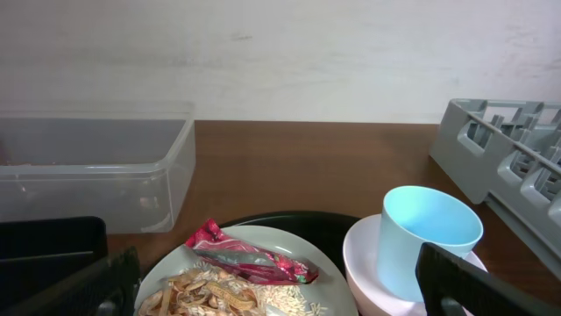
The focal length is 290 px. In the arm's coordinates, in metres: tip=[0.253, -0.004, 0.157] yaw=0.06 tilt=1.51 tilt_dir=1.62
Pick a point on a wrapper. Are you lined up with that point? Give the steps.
Wrapper: pixel (250, 257)
Going straight down, the gripper lands: below the picture
Gap right in the picture ~ -0.022 m
Gap up in the picture ~ 0.122 m
Picture right, in the arm's axes = (cos(yaw), sin(yaw)) = (cos(0.06), sin(0.06)) = (0.998, 0.060)
Picture up, in the arm's axes = (-sin(yaw), cos(yaw)) = (-0.060, 0.998)
Move = gap right * picture right + gap up * picture up = -0.022 * (0.998, 0.060) + 0.122 * (-0.060, 0.998) = (-0.029, 0.120) m
New position = tip + move = (0.253, -0.004) + (-0.029, 0.120) = (0.224, 0.116) m
Length of the move = sqrt((-0.029)**2 + 0.120**2) = 0.123 m
Lined up (within 0.02 m)? 0.123 >= 0.02, so no
